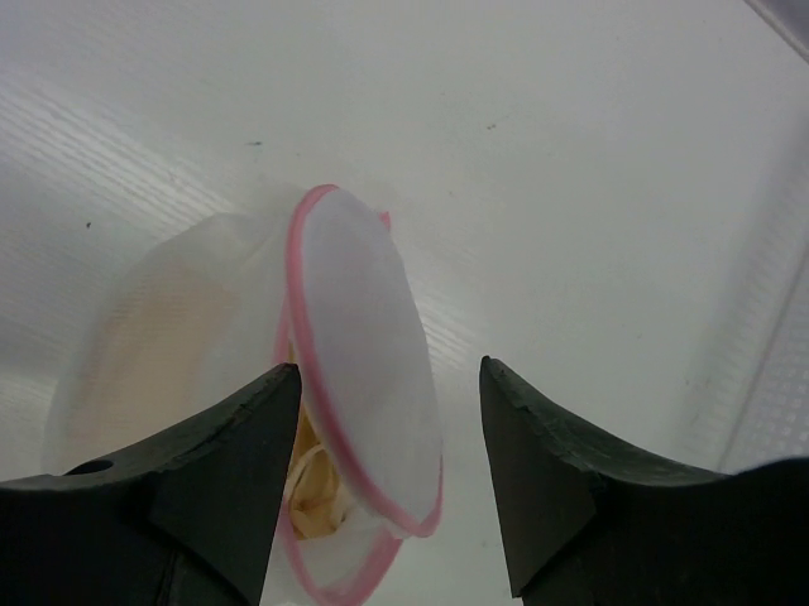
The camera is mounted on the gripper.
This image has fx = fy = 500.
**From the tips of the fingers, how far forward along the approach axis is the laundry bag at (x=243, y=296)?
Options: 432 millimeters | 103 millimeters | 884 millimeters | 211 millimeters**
103 millimeters

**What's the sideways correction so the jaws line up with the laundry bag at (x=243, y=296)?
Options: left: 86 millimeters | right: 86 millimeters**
left: 86 millimeters

